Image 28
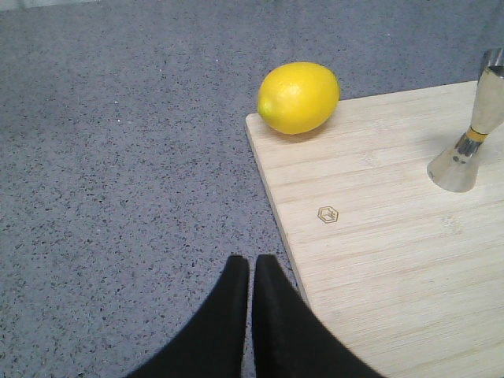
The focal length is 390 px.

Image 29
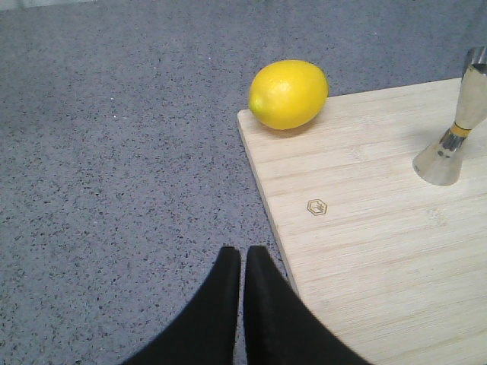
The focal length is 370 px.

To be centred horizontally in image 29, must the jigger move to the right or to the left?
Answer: left
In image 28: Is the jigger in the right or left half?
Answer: right
